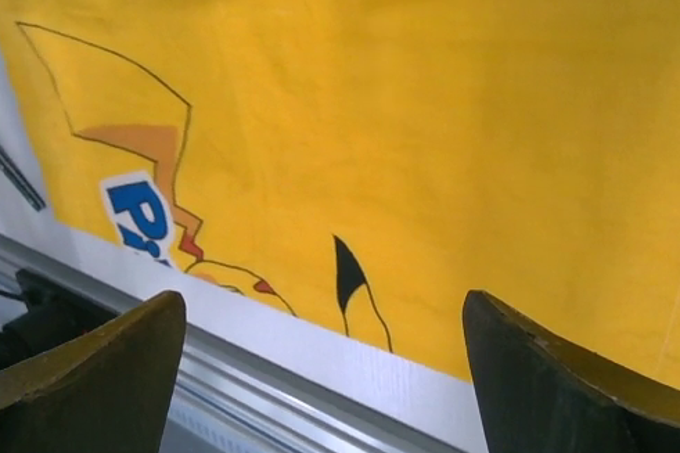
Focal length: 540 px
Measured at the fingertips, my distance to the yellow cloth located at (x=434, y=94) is 13.7 cm.
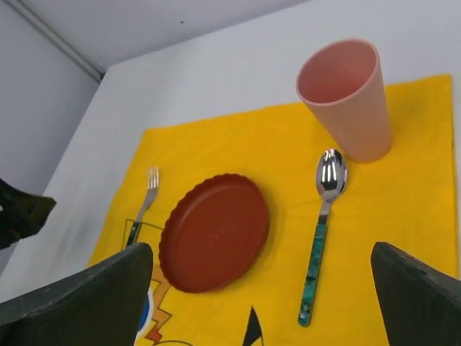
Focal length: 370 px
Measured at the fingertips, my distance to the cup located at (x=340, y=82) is 32.3 cm.
